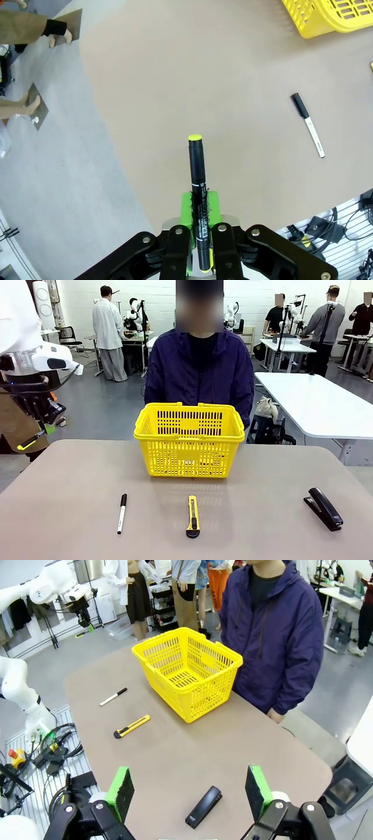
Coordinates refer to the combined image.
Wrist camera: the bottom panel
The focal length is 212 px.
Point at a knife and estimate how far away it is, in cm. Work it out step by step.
Pixel: (132, 727)
Endpoints: (114, 736), (150, 718)
Apparent size = √((150 − 114)² + (736 − 718)²) = 40 px
Physical size ≈ 14.4 cm
Distance = focal length × physical size / apparent size = 212 × 14.4 / 40 = 76.3 cm
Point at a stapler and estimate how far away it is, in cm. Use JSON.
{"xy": [203, 806], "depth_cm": 47.5}
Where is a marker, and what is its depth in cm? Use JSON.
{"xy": [114, 696], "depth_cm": 85.8}
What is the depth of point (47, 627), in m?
3.454
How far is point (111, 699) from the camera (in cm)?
85.3
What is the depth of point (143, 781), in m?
0.585
